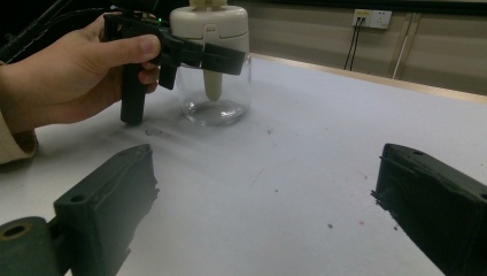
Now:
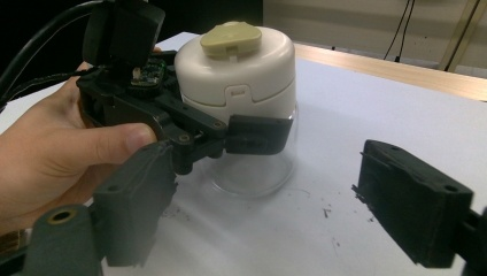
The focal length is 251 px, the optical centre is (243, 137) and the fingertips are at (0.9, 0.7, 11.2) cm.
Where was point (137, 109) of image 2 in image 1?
[148, 26]
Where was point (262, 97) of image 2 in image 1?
[226, 35]
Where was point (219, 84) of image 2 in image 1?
[200, 22]
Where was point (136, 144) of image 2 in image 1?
[147, 45]
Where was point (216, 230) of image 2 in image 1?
[189, 140]
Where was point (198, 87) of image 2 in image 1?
[185, 26]
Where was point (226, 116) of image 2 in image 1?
[203, 44]
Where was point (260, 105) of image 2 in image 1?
[224, 41]
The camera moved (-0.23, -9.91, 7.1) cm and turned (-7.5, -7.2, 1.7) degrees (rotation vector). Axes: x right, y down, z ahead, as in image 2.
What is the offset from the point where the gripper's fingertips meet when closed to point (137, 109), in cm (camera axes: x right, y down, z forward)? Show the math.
Same point in image 1: (148, 26)
Lens distortion: small
With the camera's turn undone = (148, 26) rotated by (7.5, 7.2, -1.7) degrees = (174, -8)
Shift in y = -8 - 109 = -117 px
Pixels from centre = -8 - 137 = -145 px
Depth = (focal length * move down - pixels from centre * move ahead) / shift = (251 * (-9.91) - (-145) * 7.1) / (-117) = (-2487.41 - (-1029.5)) / (-117) = -1457.91 / (-117) = 12.5 cm
Right of the camera = (x - centre x) * depth / focal length = (137 - 243) * 12.5 / 251 = -5.3 cm
Down from the camera = (y - centre y) * depth / focal length = (109 - 137) * 12.5 / 251 = -1.4 cm
From the fingertips = (right, down, depth) - fingertips = (-5.3, -1.4, 12.5) - (0.9, 0.7, 11.2) = (-6.2, -2.1, 1.3) cm
If I closed now, would that point be between the fingertips? no
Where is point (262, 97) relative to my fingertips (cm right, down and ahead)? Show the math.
Same point in image 1: (226, 35)
Lens distortion: small
With the camera's turn undone = (226, 35) rotated by (7.5, 7.2, -1.7) degrees = (254, -5)
Shift in y = -5 - 97 = -102 px
Pixels from centre = -5 - 137 = -142 px
Depth = (focal length * move down - pixels from centre * move ahead) / shift = (251 * (-9.91) - (-142) * 7.1) / (-102) = (-2487.41 - (-1008.2)) / (-102) = -1479.21 / (-102) = 14.5 cm
Right of the camera = (x - centre x) * depth / focal length = (262 - 243) * 14.5 / 251 = 1.1 cm
Down from the camera = (y - centre y) * depth / focal length = (97 - 137) * 14.5 / 251 = -2.3 cm
From the fingertips = (right, down, depth) - fingertips = (1.1, -2.3, 14.5) - (0.9, 0.7, 11.2) = (0.2, -3.0, 3.3) cm
If I closed now, would that point be between the fingertips? no
